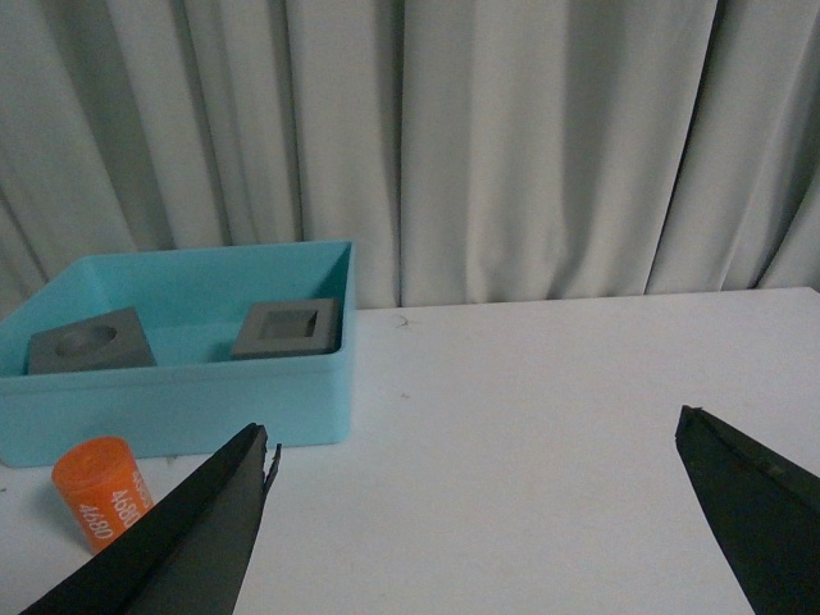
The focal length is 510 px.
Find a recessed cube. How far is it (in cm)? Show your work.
Position in the image: (109, 340)
Edge pixels: (30, 345), (145, 336)
Apparent size = sqrt((145 - 30)^2 + (345 - 336)^2) = 115 px
Actual size: about 10.6 cm
Depth = focal length * actual size / apparent size = 510 * 10.6 / 115 = 47.0 cm
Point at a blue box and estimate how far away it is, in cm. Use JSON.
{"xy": [39, 409], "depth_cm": 40.5}
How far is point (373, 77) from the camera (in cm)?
51.5
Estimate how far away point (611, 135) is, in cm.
54.1
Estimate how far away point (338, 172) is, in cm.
56.2
